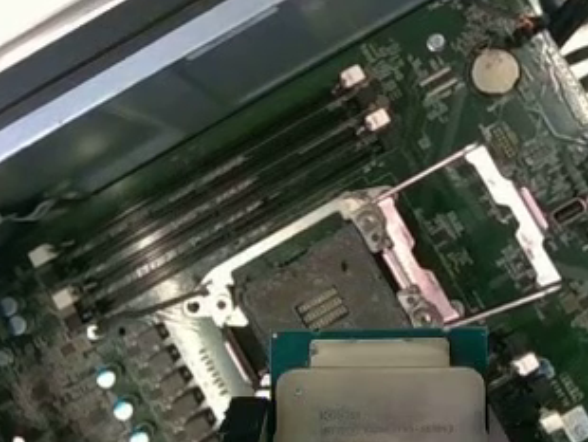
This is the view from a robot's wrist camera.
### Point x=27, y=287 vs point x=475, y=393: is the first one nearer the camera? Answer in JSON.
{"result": false}

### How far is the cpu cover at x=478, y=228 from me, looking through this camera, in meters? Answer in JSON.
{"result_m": 0.317}

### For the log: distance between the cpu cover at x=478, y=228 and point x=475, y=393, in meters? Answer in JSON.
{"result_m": 0.169}

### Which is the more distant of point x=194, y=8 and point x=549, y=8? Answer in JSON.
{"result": "point x=549, y=8"}

